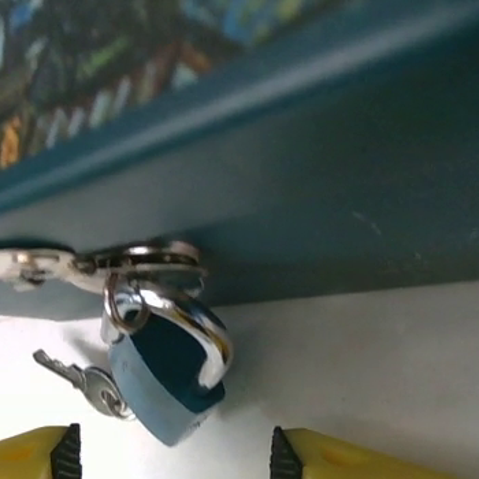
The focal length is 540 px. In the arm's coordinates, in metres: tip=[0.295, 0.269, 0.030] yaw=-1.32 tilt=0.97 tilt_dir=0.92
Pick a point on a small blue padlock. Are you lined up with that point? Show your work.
Small blue padlock: at (162, 379)
Spot straight below the gripper: (245, 447)
Offset right in the image: about 0.000 m
Offset up in the image: about 0.012 m
Image right, in the arm's axes = (cos(yaw), sin(yaw)) = (cos(-1.32), sin(-1.32)) = (0.248, -0.969)
Image up, in the arm's axes = (-sin(yaw), cos(yaw)) = (0.969, 0.248)
Move = offset right * image right + offset up * image up = 0.000 * (0.248, -0.969) + 0.012 * (0.969, 0.248) = (0.012, 0.003) m
Target = tip + move = (0.295, 0.269) + (0.012, 0.003) = (0.307, 0.272) m
Length of the move = sqrt(0.012^2 + 0.003^2) = 0.012 m
Lined up (within 0.02 m)? 0.012 < 0.02, so yes
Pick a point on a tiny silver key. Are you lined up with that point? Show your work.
Tiny silver key: at (77, 378)
Spot straight below the gripper: (245, 447)
Offset right in the image: about -0.048 m
Offset up in the image: about 0.014 m
Image right, in the arm's axes = (cos(yaw), sin(yaw)) = (cos(-1.32), sin(-1.32)) = (0.248, -0.969)
Image up, in the arm's axes = (-sin(yaw), cos(yaw)) = (0.969, 0.248)
Move = offset right * image right + offset up * image up = -0.048 * (0.248, -0.969) + 0.014 * (0.969, 0.248) = (0.002, 0.050) m
Target = tip + move = (0.295, 0.269) + (0.002, 0.050) = (0.297, 0.319) m
Length of the move = sqrt(0.002^2 + 0.050^2) = 0.050 m
Lined up (within 0.02 m)? 0.050 >= 0.02, so no
